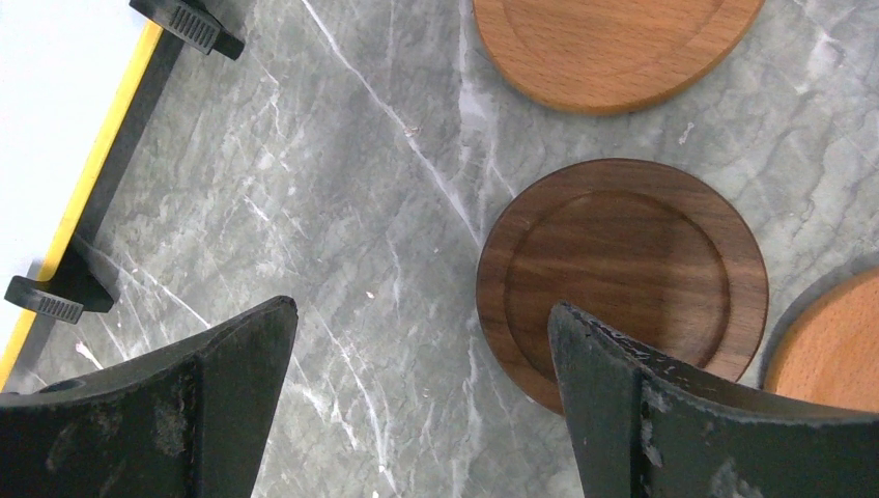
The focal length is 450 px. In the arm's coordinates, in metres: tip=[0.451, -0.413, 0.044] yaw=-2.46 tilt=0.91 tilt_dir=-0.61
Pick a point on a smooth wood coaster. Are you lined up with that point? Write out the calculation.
Smooth wood coaster: pixel (621, 241)
Going straight down, the gripper lands at: (444, 295)
Error right in the image ≈ 0.062 m
Error up in the image ≈ 0.021 m
Image right, in the arm's axes = (cos(yaw), sin(yaw)) = (cos(-2.46), sin(-2.46)) = (-0.777, -0.630)
Image up, in the arm's axes = (-sin(yaw), cos(yaw)) = (0.630, -0.777)
Move = error right × image right + error up × image up = 0.062 × (-0.777, -0.630) + 0.021 × (0.630, -0.777) = (-0.035, -0.055) m
Target = tip + move = (0.451, -0.413) + (-0.035, -0.055) = (0.416, -0.468) m
Length of the move = √((-0.035)² + (-0.055)²) = 0.065 m
Lined up (within 0.02 m)? 0.065 ≥ 0.02, so no
